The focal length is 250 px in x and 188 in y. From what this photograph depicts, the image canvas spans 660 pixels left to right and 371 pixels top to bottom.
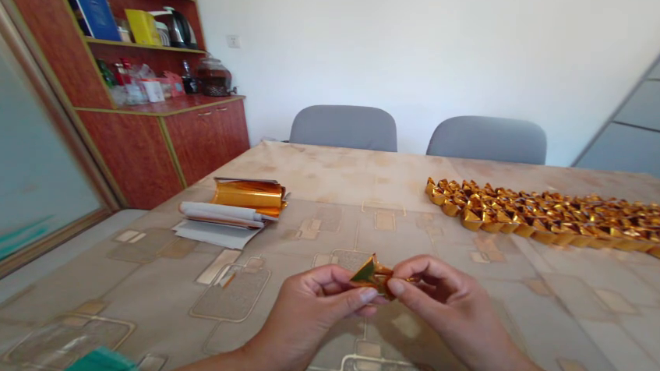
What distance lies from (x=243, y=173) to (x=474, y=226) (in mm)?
537

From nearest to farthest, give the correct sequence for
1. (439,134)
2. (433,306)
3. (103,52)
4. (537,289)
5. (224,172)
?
(433,306)
(537,289)
(224,172)
(439,134)
(103,52)

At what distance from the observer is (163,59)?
140.6 cm

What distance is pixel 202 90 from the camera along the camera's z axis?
1657 mm

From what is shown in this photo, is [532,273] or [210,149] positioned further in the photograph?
[210,149]

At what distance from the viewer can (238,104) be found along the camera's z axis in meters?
1.74

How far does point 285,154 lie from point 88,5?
3.839 ft

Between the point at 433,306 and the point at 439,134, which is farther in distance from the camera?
the point at 439,134

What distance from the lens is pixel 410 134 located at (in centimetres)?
153.8

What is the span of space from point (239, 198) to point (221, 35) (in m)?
1.73

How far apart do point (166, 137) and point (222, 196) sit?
96.5cm

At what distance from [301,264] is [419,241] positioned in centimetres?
20.0

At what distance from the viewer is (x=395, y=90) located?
142.4 centimetres

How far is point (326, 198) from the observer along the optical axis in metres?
0.53

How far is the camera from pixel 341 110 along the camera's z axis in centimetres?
88.6

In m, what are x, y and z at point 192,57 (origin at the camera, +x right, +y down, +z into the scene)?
(-0.890, -1.108, 1.554)

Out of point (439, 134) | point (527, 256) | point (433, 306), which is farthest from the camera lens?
point (439, 134)

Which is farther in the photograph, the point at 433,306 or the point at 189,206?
the point at 189,206

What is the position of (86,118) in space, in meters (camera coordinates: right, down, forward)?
(-1.128, -0.420, 1.190)

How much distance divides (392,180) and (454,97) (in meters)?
1.23

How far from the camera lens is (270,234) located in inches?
16.74

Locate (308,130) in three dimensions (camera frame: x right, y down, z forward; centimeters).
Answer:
(-7.8, -27.7, 90.7)

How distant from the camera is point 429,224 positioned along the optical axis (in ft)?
1.52
